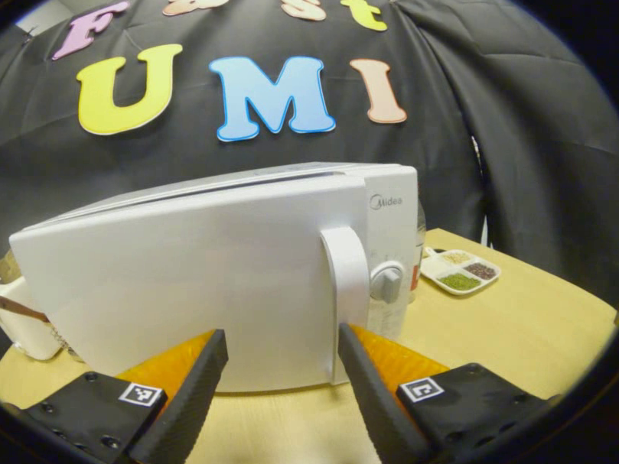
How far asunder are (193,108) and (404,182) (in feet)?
2.07

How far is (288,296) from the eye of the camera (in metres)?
0.18

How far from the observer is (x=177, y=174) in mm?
582

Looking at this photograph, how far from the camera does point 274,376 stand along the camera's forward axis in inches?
8.34

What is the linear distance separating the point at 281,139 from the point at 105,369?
2.413ft

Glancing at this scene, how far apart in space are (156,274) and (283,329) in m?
0.11

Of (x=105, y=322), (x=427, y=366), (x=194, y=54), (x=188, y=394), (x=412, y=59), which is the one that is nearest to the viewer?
(x=188, y=394)

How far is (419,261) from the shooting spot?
0.40m

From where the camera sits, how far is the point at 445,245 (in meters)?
0.63

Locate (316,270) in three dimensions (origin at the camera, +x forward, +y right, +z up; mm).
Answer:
(174, 5, -32)

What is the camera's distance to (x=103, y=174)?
47.7 cm

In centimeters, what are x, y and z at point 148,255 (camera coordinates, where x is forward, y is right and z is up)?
(14.8, -11.4, -2.1)

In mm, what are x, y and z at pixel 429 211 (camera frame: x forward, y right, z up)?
(844, 457, 83)

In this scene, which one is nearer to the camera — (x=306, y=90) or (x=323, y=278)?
(x=323, y=278)

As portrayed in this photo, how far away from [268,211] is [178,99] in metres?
0.65

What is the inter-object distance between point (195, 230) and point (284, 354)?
0.15 metres

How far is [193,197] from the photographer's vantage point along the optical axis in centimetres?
14.8

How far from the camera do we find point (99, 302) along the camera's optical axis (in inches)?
5.92

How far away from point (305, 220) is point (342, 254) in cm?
3.5

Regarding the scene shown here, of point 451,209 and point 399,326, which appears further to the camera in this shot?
point 451,209

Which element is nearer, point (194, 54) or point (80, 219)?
point (80, 219)

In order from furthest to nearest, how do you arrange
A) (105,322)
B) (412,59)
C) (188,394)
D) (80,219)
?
(412,59) > (105,322) > (80,219) > (188,394)

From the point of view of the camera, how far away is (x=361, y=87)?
0.72 metres
